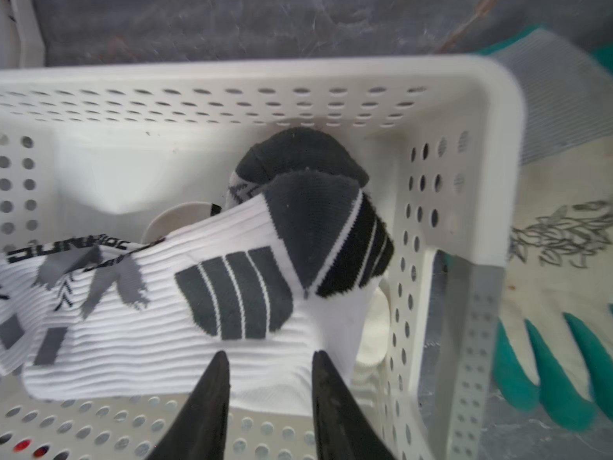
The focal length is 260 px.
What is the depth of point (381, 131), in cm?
15.6
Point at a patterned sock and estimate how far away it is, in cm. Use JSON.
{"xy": [114, 316], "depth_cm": 14.0}
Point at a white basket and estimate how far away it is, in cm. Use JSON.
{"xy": [100, 145], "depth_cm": 20.5}
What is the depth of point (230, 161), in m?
0.185
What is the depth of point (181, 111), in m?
0.148
